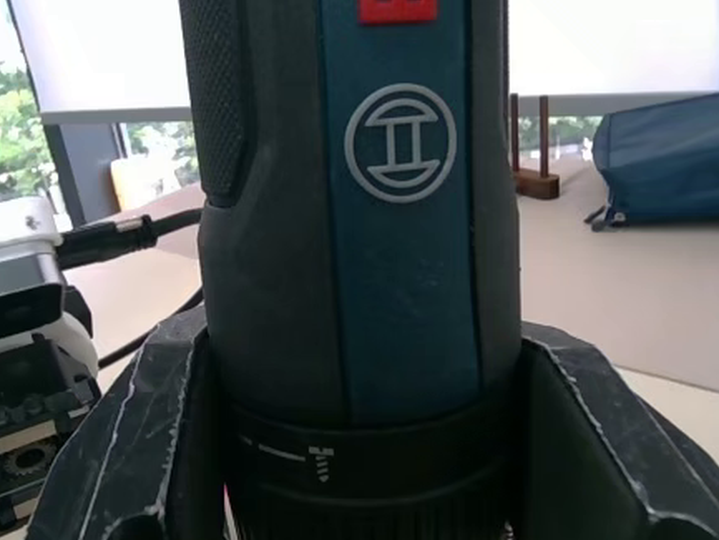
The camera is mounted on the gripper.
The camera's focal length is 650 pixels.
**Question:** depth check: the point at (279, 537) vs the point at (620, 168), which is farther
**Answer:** The point at (620, 168).

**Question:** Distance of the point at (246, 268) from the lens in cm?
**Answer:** 6.7 centimeters.

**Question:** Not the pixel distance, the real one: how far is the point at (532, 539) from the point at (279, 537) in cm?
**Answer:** 3.0 centimeters.

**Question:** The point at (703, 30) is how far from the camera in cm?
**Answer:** 73.8 centimeters.

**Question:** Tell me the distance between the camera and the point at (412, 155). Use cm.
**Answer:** 6.4 centimeters.

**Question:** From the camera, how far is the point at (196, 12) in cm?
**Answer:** 6.4 centimeters.

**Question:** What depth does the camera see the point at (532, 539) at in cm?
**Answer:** 7.9 centimeters.

